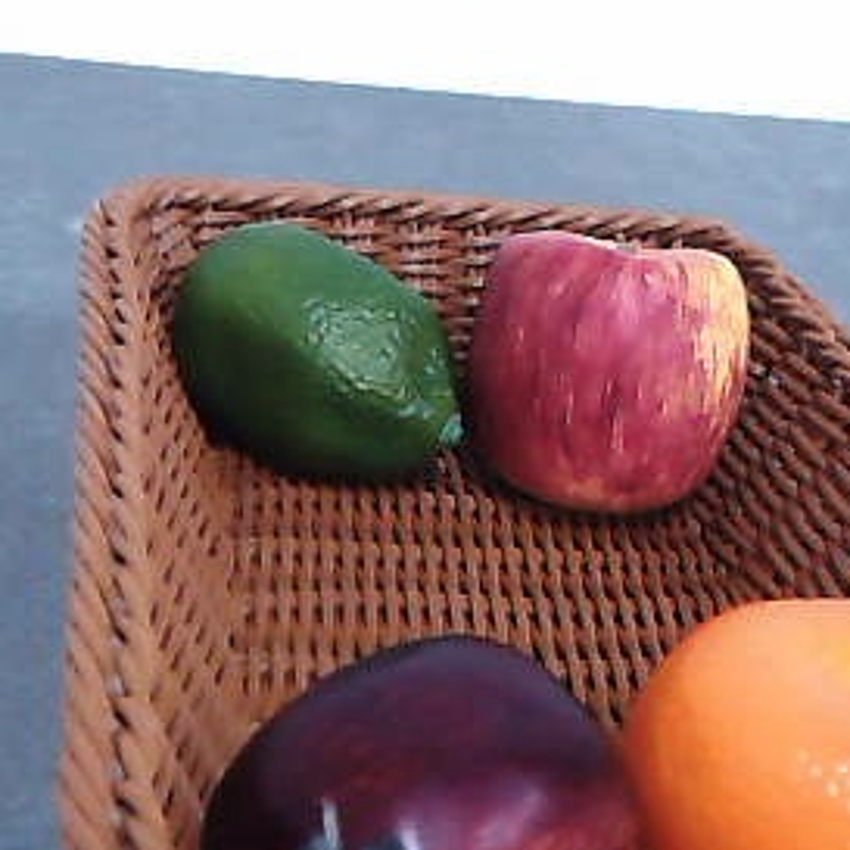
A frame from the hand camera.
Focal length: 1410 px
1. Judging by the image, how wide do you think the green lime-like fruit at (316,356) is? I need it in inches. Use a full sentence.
A gripper closing on the green lime-like fruit at (316,356) needs an opening of about 3.2 in.
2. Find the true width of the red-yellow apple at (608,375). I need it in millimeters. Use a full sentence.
The red-yellow apple at (608,375) is roughly 68 mm across.
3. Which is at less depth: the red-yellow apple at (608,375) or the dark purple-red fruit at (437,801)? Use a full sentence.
Looking at the red-yellow apple at (608,375) and the dark purple-red fruit at (437,801), the camera sits closer to the dark purple-red fruit.
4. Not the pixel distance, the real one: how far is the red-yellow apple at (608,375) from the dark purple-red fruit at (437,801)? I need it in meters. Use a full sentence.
A string stretched from the red-yellow apple at (608,375) to the dark purple-red fruit at (437,801) would measure 0.163 m.
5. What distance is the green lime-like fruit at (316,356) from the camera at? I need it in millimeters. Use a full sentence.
The range from the camera to the green lime-like fruit at (316,356) is 345 mm.
